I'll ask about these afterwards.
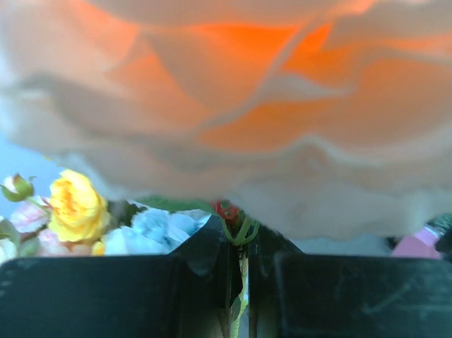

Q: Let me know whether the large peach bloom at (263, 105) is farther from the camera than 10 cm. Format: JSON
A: {"answer": false}
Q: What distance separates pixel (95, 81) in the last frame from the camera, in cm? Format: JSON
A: {"answer_cm": 7.1}
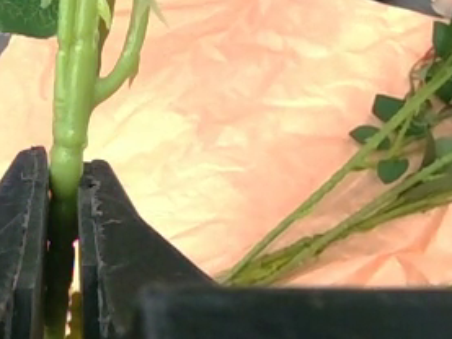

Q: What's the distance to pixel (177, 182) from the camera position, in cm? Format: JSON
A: {"answer_cm": 50.0}
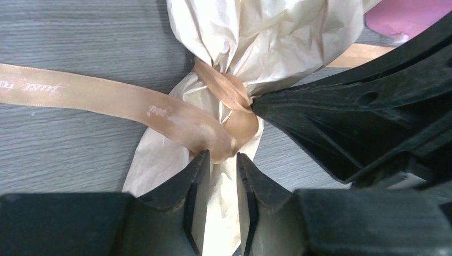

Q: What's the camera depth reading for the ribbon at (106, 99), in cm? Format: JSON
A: {"answer_cm": 17.3}
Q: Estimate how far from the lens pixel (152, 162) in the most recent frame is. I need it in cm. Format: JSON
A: {"answer_cm": 17.9}
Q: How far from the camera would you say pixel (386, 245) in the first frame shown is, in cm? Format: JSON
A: {"answer_cm": 67.5}
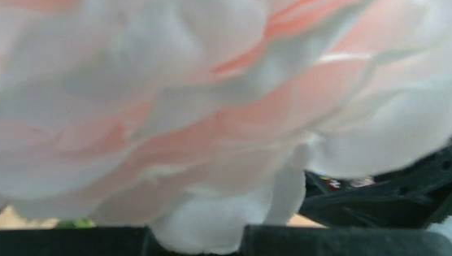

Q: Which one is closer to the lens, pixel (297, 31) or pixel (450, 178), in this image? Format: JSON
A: {"answer": "pixel (297, 31)"}
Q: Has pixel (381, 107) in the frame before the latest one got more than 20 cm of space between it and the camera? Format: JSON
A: {"answer": false}
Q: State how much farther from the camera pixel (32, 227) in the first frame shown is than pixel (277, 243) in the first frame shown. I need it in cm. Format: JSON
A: {"answer_cm": 26.1}
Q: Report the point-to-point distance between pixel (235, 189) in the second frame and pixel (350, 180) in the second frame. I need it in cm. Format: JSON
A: {"answer_cm": 7.3}
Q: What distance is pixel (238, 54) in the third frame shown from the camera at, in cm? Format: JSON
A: {"answer_cm": 15.3}
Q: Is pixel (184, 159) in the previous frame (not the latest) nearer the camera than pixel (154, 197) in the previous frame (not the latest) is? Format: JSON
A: {"answer": false}
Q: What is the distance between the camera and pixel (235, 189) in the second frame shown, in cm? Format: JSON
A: {"answer_cm": 48.9}
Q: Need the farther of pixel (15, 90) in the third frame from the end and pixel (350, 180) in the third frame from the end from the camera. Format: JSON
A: {"answer": "pixel (15, 90) in the third frame from the end"}
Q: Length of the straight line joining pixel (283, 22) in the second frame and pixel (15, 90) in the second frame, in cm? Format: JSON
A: {"answer_cm": 22.3}
